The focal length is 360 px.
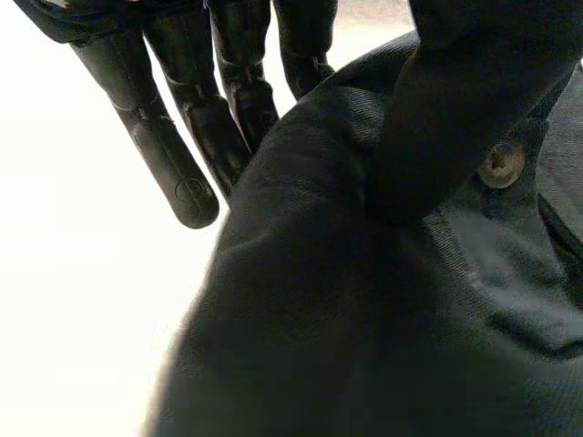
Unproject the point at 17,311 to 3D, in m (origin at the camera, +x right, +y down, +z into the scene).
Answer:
(-0.389, 0.128, 0.502)

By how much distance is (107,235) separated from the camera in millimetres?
606

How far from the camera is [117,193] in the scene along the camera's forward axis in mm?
647

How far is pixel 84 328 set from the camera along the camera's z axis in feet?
1.721

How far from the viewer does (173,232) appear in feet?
2.150

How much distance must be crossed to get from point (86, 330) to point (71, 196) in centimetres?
23.8

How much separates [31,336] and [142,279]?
165mm

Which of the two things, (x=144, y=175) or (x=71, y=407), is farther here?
(x=144, y=175)

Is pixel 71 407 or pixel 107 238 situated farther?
pixel 107 238

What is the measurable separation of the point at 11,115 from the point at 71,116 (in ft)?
0.313

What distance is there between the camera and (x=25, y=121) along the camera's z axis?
25.47 inches

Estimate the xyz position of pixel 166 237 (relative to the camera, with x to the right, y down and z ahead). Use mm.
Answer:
(-229, 28, 647)

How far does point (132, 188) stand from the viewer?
0.665 meters

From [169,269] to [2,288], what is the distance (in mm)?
233

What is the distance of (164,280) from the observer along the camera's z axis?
0.607 m

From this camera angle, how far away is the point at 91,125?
0.680m

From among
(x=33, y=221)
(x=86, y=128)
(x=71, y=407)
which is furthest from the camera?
(x=86, y=128)

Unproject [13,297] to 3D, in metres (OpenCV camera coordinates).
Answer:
(-0.401, 0.109, 0.509)

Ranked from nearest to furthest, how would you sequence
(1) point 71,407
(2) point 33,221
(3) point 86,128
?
(1) point 71,407, (2) point 33,221, (3) point 86,128

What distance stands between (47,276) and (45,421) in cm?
20.1

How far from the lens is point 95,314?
0.539 m

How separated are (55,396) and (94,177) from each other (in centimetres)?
36.1

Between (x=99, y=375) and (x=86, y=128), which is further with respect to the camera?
(x=86, y=128)
